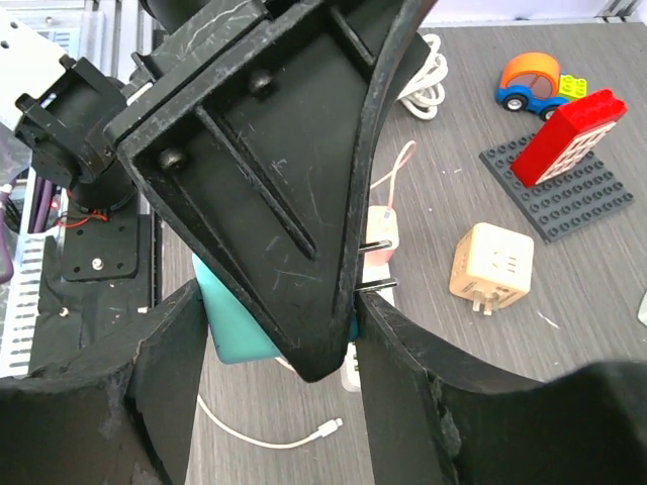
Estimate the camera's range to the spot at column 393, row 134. 21 in.
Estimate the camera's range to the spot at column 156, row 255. 17 in.
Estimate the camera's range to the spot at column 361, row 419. 15 in.
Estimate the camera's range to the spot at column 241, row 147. 4 in.
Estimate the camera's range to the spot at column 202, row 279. 5 in.
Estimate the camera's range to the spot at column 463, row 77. 23 in.
